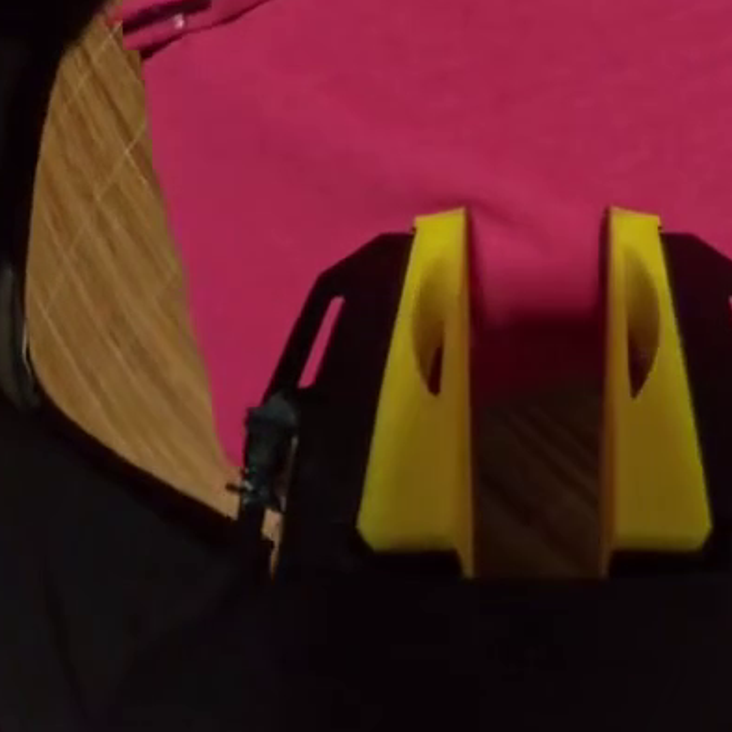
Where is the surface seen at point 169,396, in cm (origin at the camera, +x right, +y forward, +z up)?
(-11.9, 31.6, -2.2)

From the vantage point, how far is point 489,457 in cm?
23.4

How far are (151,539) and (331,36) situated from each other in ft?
1.063

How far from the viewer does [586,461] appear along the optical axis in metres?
0.216

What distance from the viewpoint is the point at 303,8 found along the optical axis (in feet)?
0.792

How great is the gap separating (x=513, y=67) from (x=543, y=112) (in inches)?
1.09

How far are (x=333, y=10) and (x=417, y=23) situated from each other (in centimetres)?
5.1

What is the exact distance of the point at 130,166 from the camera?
301 millimetres

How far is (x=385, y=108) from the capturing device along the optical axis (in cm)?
22.8

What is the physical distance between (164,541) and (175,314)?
0.149 metres

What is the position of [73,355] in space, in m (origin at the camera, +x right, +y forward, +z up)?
(-0.214, 0.360, -0.003)

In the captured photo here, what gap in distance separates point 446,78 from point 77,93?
279 mm

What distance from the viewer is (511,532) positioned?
23.8 centimetres

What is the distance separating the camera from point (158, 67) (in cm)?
27.1

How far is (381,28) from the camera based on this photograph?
22.4cm

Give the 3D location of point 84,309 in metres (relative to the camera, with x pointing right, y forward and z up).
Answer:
(-0.197, 0.343, 0.029)

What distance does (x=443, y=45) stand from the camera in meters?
0.213
